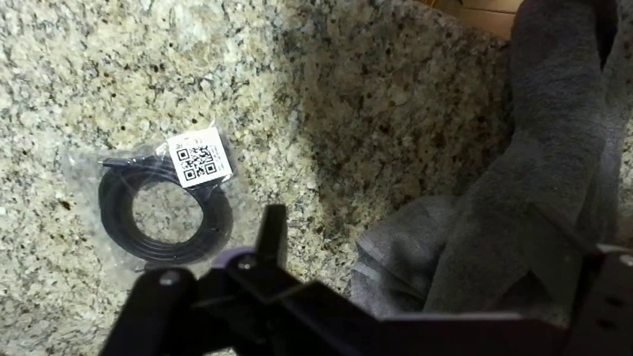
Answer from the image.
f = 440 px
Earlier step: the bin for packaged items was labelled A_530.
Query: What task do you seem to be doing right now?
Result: Possibly picking up or tidying items on a counter
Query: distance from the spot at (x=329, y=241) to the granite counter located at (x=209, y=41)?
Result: Roughly 9.3 inches in a straight line.
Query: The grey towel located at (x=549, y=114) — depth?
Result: Estimated at 13.8 inches.
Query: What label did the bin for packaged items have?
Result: A_530
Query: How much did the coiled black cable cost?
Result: I can't tell the cable's price from this photo.
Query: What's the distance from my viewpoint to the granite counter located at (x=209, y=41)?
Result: It's 16.0 inches away.
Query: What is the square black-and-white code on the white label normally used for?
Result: Scanning to get information
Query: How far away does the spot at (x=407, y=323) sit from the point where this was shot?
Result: The depth is 3.6 inches.
